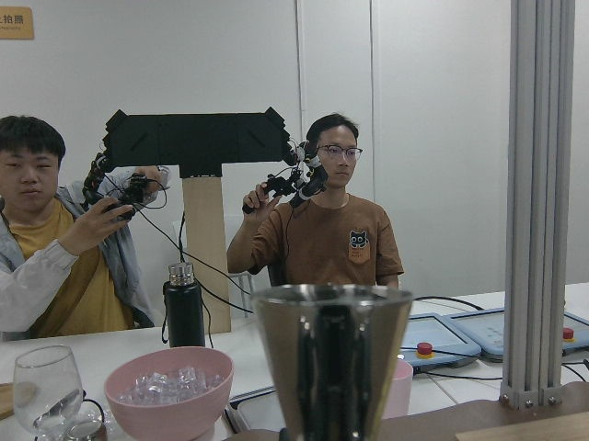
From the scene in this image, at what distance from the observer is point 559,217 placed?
1.625 feet

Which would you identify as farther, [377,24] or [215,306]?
[377,24]

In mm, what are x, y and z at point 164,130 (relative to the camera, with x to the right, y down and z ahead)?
(-306, -216, 1002)

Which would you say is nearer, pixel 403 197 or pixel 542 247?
pixel 542 247

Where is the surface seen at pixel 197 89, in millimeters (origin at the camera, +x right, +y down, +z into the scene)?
(-513, -702, 2248)

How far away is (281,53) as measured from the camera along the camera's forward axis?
2305 millimetres

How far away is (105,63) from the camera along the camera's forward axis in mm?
2134

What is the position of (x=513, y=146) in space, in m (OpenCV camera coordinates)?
(0.252, -0.088, 0.492)

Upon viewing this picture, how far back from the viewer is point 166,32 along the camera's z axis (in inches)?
85.79

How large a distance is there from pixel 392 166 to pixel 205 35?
1260mm

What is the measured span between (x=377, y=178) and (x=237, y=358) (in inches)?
70.19

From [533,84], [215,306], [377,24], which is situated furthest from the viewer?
[377,24]

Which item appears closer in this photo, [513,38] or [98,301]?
[513,38]

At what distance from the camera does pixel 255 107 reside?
231.8cm

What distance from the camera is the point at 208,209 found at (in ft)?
3.429

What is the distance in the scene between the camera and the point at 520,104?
483mm

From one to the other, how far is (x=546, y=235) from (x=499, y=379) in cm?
41.2

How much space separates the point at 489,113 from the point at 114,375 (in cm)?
260.3

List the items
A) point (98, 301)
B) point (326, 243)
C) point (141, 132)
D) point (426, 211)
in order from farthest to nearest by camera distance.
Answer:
1. point (426, 211)
2. point (326, 243)
3. point (98, 301)
4. point (141, 132)

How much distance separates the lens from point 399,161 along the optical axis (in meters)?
2.534

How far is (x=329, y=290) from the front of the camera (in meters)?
0.199

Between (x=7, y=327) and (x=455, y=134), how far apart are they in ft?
7.931

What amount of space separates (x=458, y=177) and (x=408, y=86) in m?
0.638
